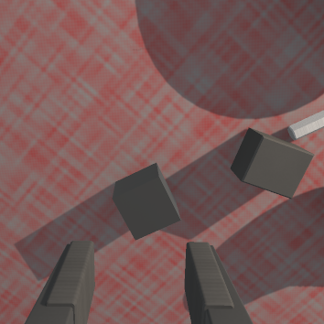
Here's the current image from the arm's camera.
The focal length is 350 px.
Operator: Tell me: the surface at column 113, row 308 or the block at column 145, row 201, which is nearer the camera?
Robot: the block at column 145, row 201
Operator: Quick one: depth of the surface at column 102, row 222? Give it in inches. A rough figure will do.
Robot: 9in
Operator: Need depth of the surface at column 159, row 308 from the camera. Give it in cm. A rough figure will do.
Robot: 24cm
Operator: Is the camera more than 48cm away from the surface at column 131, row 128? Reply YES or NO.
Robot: NO
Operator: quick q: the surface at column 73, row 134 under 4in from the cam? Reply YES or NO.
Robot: NO
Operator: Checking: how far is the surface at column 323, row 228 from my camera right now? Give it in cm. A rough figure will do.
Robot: 23cm
